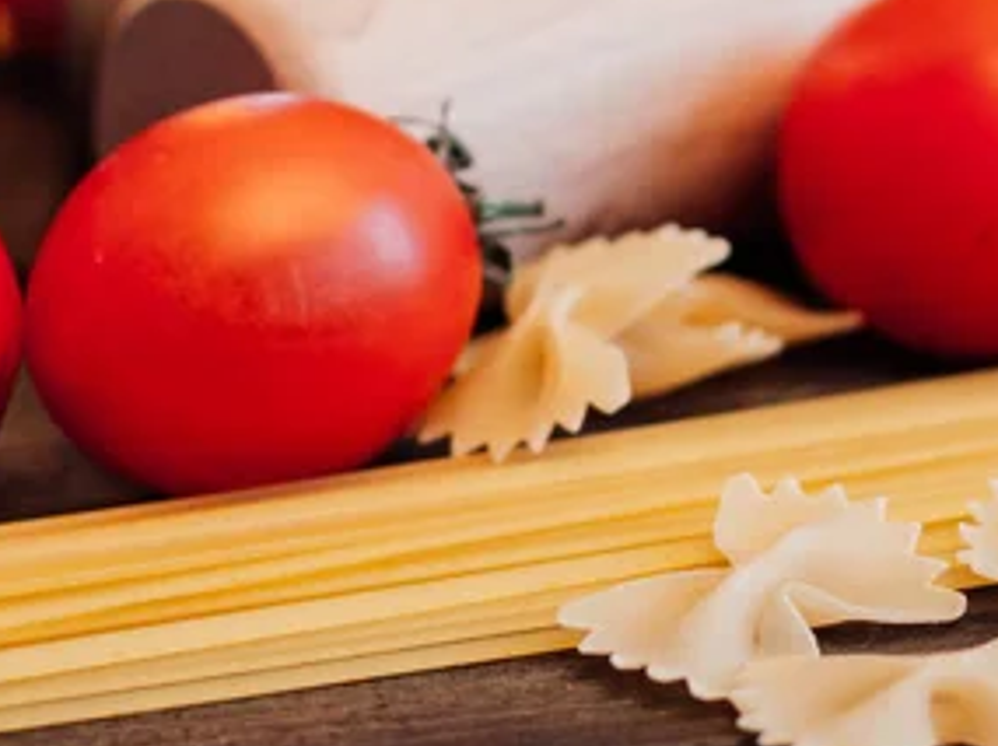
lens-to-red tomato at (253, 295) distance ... 43.1 centimeters
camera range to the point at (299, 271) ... 43.2 centimeters
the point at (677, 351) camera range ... 47.7 centimeters
